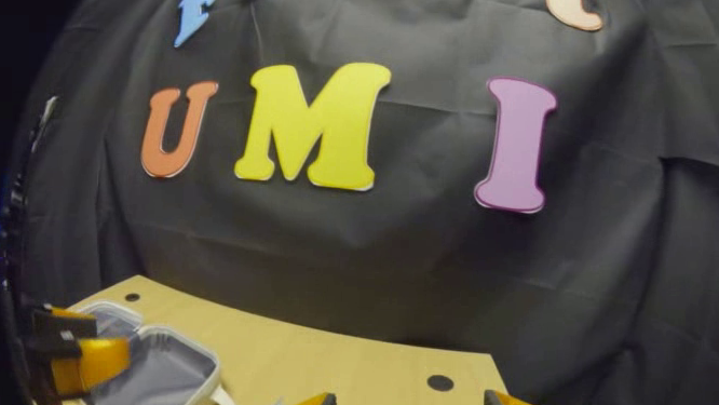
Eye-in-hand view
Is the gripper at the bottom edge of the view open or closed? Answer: It looks open, with its two orange tips set well apart.
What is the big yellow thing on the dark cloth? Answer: A letter M
closer one? the surface at (270, 224) / the spot near (155, 388) Answer: It's the spot near (155, 388).
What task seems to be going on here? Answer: It's hard to tell, but it may involve the open grey container on the table, near another orange-and-black gripper.
